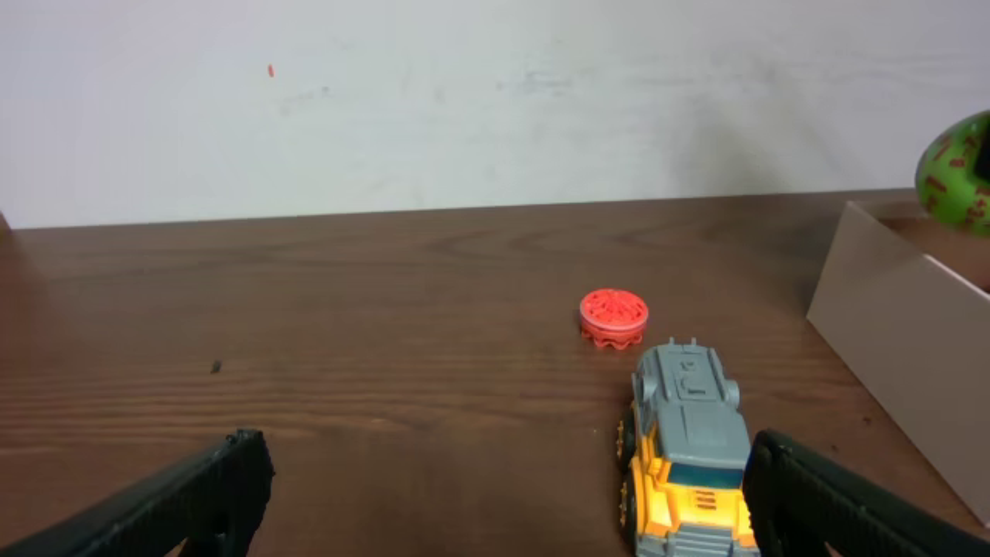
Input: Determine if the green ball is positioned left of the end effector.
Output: no
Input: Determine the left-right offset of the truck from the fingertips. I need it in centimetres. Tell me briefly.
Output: Probably 8.2 cm to the right.
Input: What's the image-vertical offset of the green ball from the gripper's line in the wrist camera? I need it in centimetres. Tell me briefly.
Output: Shift 0.2 cm up to line up.
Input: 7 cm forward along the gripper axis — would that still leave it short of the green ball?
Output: yes
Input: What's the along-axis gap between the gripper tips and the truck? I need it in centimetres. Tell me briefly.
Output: 9.8 cm ahead.
